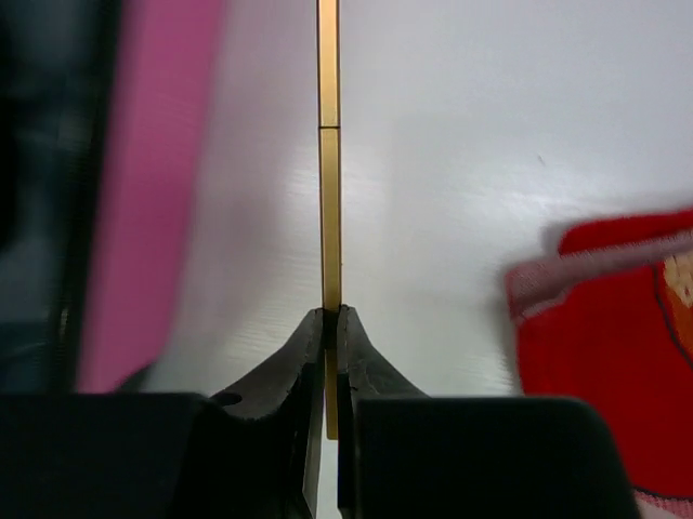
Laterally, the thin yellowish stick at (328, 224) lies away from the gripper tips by 0.1 cm to the left.
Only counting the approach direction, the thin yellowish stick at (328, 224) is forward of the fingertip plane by 1.3 cm.
